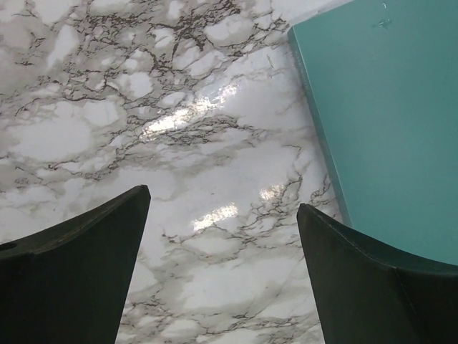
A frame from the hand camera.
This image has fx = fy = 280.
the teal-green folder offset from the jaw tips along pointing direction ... 143 mm
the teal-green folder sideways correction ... 130 mm to the right
